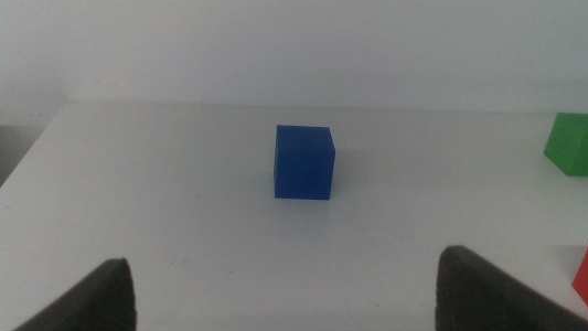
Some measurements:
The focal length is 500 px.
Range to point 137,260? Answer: About 14.9 in.
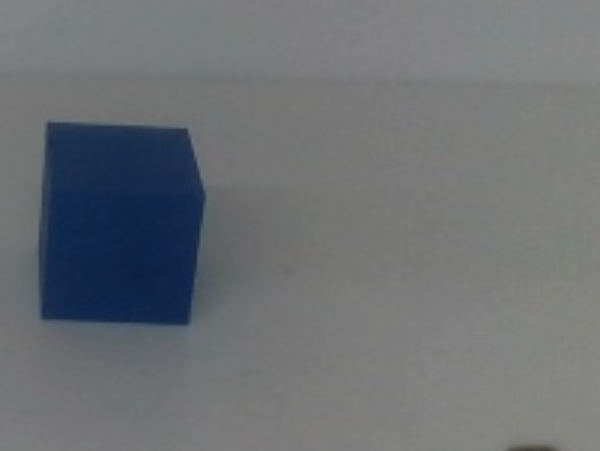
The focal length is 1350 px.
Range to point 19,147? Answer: About 22.5 in.
